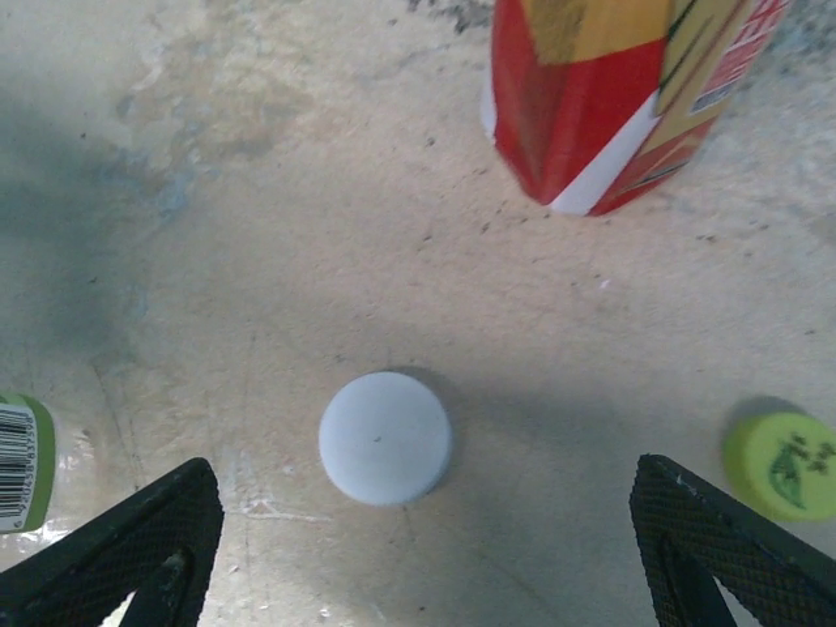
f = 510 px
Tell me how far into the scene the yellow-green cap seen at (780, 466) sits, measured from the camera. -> Somewhere near 14.3 cm.
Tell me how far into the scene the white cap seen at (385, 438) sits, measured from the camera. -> Somewhere near 15.3 cm.
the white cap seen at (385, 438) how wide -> My estimate is 4.0 cm.
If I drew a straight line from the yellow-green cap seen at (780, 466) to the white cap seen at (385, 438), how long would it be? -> Somewhere around 11.2 cm.
